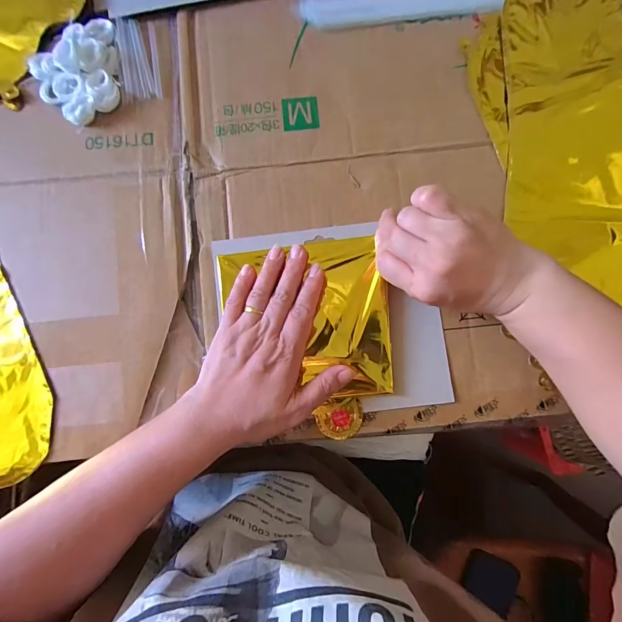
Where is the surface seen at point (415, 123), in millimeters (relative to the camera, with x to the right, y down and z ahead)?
(97, -174, 322)

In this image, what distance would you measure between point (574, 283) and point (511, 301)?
0.135 ft

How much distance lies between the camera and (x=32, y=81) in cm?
33.9

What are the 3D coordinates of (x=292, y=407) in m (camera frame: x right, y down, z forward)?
(-0.014, 0.073, 0.265)

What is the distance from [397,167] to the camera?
1.046 feet

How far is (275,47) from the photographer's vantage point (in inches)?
13.26

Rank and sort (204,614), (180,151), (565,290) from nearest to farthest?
(204,614), (565,290), (180,151)

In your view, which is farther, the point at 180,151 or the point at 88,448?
the point at 180,151

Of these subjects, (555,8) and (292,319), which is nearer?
(292,319)

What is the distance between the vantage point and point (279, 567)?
0.230 m

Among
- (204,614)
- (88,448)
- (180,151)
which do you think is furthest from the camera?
(180,151)

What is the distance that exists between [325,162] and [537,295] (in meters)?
0.207

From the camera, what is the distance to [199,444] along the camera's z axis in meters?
0.249

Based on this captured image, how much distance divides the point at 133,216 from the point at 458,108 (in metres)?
0.315

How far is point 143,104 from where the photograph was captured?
0.334m

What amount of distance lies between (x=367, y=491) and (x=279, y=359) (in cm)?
27.0

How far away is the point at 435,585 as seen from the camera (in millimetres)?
262

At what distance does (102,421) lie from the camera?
29.6cm

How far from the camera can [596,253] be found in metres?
0.306

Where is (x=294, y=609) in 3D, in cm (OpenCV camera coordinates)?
(-0.9, 17.5, 20.5)

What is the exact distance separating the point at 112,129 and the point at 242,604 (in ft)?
1.312

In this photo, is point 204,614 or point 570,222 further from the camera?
point 570,222

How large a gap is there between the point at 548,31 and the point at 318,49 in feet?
0.723
